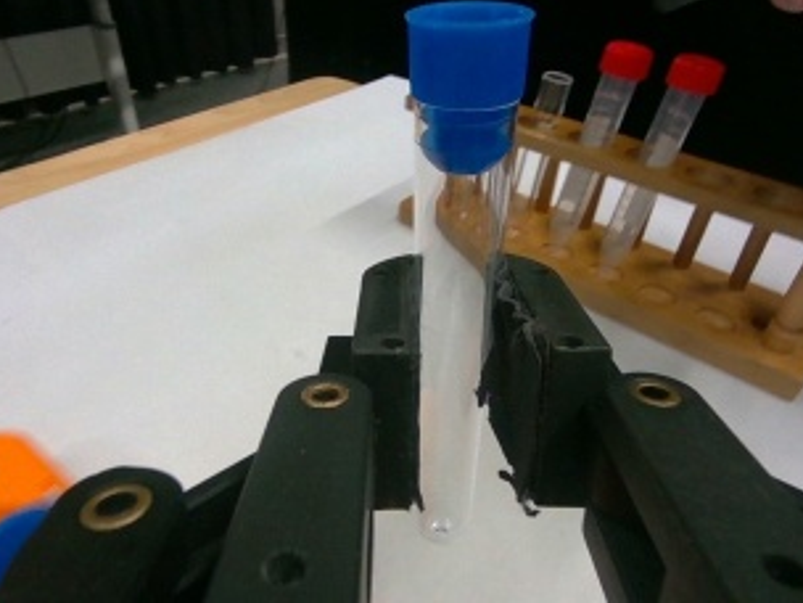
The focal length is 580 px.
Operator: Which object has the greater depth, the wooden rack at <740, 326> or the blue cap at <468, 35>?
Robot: the wooden rack
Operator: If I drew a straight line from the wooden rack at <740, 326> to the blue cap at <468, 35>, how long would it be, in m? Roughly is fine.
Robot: 0.29m
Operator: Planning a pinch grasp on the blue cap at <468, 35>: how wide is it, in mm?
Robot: 13mm
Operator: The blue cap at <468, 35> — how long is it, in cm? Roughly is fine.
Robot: 2cm
